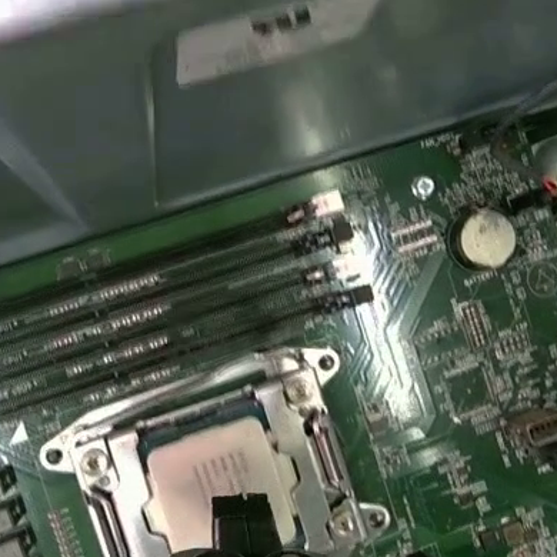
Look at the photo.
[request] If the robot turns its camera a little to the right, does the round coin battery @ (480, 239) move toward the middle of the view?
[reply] yes
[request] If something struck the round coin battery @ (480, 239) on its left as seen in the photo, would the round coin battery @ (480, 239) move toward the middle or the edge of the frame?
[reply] the edge
